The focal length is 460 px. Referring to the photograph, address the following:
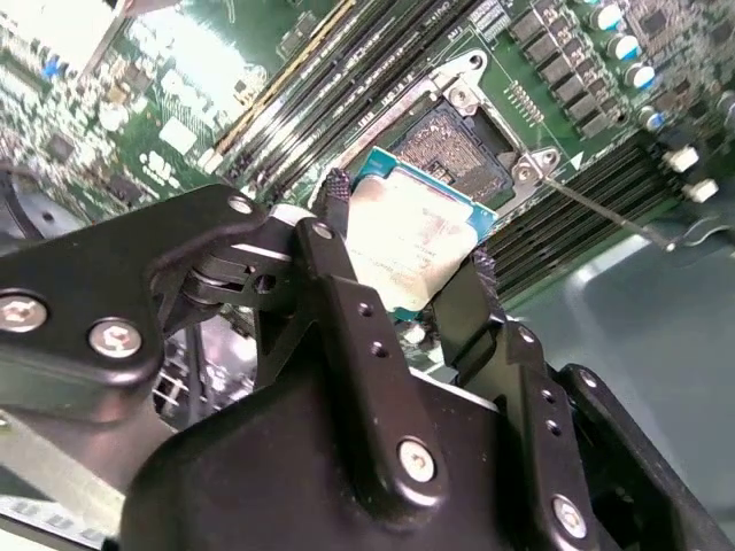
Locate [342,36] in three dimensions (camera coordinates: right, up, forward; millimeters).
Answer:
(-9, 93, 177)

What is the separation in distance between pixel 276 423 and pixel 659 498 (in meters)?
0.073

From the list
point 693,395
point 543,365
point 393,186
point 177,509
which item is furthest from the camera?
point 693,395

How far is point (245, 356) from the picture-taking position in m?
0.307

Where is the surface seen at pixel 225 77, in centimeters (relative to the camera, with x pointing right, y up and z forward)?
(-5.9, 8.2, 19.0)

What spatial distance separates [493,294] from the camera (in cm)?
13.6

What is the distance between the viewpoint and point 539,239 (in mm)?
228

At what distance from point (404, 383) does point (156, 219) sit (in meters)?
0.055

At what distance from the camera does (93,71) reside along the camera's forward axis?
0.190m

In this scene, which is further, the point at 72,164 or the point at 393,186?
the point at 72,164

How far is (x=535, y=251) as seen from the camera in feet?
0.761

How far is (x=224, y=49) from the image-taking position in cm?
18.4

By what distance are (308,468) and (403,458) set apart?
0.042 feet

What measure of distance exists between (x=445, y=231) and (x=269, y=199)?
10.0cm

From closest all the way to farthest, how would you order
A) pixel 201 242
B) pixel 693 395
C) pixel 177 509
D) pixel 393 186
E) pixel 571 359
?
pixel 177 509 < pixel 201 242 < pixel 393 186 < pixel 693 395 < pixel 571 359

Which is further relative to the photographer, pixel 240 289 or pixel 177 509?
pixel 240 289

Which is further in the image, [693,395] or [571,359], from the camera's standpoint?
[571,359]

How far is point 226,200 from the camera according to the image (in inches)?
4.04

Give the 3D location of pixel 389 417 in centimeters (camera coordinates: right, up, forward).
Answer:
(0.3, -2.1, 6.6)

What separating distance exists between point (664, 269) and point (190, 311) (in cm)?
20.6

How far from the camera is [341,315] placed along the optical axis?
3.18 inches

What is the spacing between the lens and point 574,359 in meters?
0.209

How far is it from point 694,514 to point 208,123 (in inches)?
8.20
